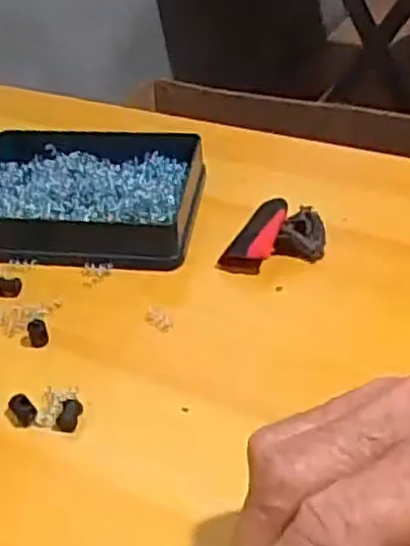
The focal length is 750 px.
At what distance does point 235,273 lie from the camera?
0.437 metres

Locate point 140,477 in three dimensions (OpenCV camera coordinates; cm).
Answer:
(-2.8, 8.8, 33.7)

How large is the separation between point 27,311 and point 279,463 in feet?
0.756

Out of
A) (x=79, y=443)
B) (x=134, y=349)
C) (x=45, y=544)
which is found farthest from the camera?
(x=134, y=349)

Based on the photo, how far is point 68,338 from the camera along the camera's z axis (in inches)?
15.91

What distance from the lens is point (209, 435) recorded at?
351 mm

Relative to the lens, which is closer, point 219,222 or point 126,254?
point 126,254

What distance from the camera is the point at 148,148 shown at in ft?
1.665

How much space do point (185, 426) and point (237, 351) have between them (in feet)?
0.176

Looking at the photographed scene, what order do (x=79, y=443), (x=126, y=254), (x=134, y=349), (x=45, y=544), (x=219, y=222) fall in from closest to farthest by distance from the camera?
(x=45, y=544) → (x=79, y=443) → (x=134, y=349) → (x=126, y=254) → (x=219, y=222)

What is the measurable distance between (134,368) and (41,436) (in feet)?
0.187

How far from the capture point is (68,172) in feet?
1.656

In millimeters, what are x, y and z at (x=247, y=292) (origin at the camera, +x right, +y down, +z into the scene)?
(24, 11, 430)

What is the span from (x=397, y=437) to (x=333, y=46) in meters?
1.886

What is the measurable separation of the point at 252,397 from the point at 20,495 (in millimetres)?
114

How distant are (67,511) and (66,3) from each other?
925 millimetres

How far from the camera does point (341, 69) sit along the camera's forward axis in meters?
1.576

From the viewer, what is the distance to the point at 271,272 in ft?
1.436

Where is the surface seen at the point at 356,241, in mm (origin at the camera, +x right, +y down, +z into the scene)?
(91, -20, 460)

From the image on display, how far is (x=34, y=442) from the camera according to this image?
35.3cm

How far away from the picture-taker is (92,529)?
0.320 m

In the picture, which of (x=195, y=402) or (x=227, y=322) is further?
(x=227, y=322)

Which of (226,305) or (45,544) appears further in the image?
(226,305)
